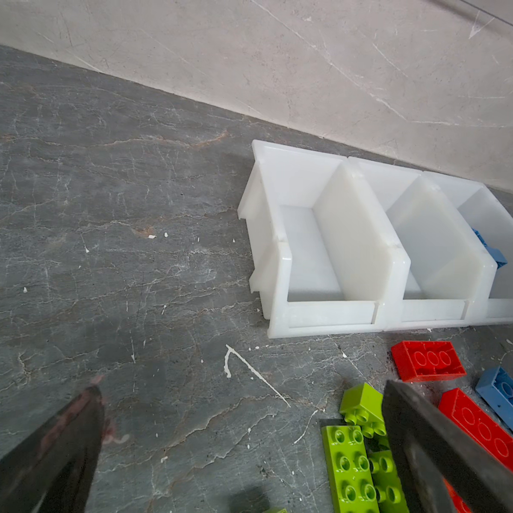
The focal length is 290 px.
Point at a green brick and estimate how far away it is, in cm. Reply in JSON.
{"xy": [343, 440], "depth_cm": 22.2}
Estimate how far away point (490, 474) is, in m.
0.06
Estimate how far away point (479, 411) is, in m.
0.26
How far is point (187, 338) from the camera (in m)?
0.24
